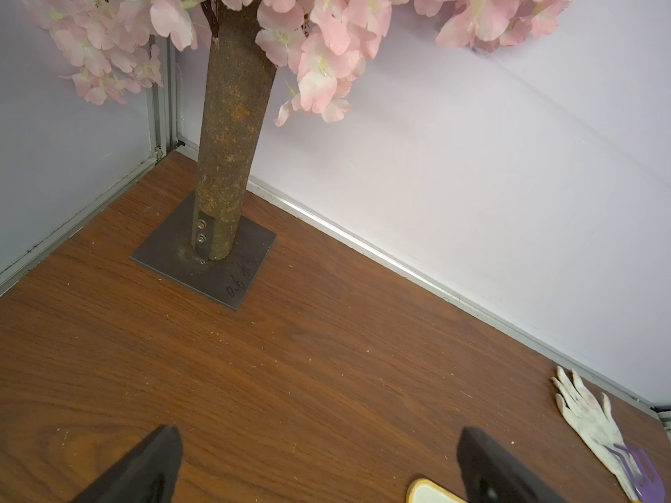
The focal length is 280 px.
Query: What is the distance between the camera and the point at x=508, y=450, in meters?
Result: about 0.41 meters
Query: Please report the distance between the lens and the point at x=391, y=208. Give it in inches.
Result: about 20 inches
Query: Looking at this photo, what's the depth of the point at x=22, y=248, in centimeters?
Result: about 32 centimeters
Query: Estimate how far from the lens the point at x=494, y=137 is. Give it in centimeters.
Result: about 40 centimeters
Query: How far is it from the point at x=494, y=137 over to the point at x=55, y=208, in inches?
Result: about 23 inches
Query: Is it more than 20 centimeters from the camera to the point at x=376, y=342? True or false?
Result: true
